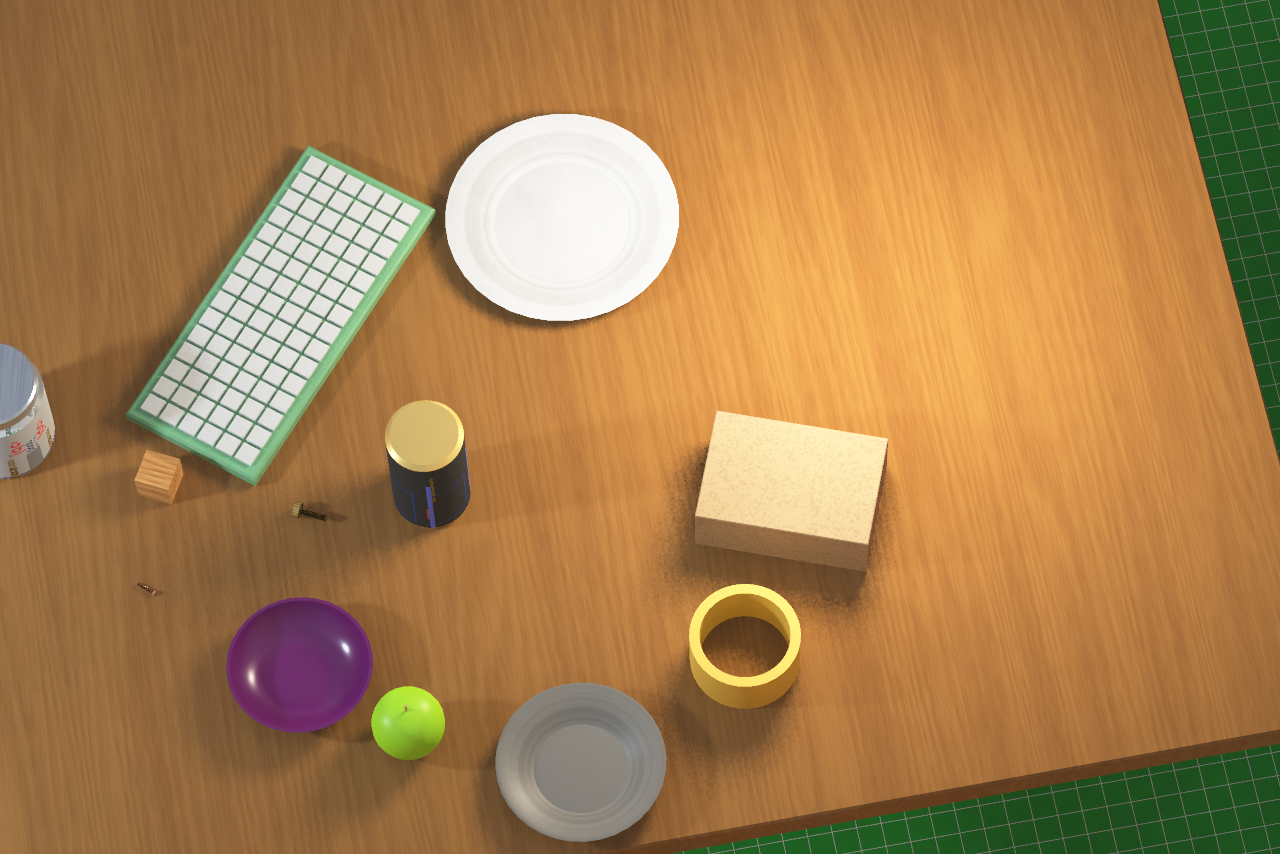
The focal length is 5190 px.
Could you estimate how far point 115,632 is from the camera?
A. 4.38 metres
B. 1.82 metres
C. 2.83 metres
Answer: A. 4.38 metres
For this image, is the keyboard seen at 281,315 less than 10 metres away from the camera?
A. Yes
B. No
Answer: A. Yes
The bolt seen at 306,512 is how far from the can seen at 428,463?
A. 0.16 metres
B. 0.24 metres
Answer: A. 0.16 metres
